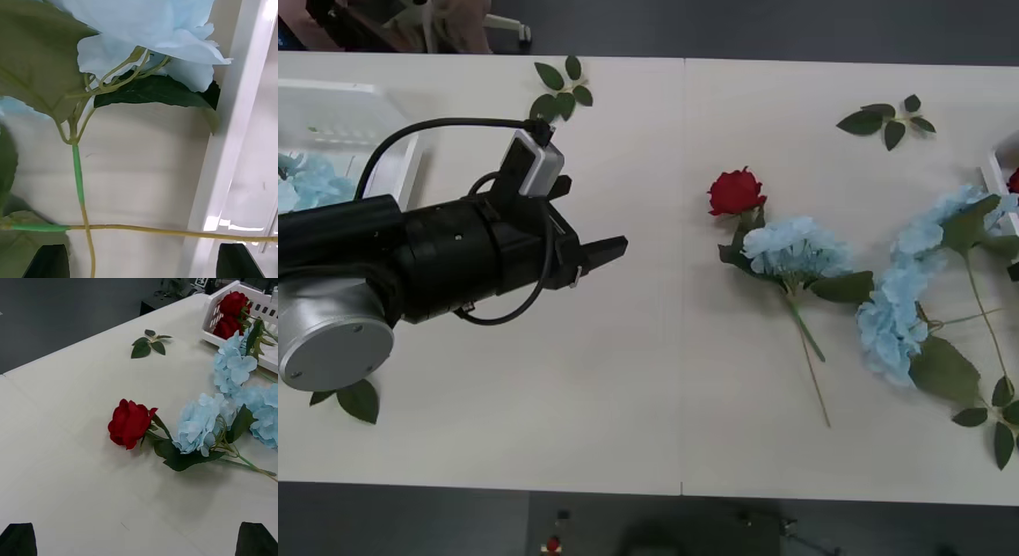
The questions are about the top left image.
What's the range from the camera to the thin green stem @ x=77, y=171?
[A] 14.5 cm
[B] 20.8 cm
[B]

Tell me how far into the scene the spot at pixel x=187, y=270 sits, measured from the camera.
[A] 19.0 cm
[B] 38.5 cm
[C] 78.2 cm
[A]

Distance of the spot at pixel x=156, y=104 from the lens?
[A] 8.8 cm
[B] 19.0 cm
[B]

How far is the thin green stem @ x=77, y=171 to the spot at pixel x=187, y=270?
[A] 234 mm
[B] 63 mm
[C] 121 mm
[C]

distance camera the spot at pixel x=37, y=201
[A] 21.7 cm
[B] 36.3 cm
[A]

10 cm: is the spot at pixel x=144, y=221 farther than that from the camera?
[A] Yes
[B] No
[A]

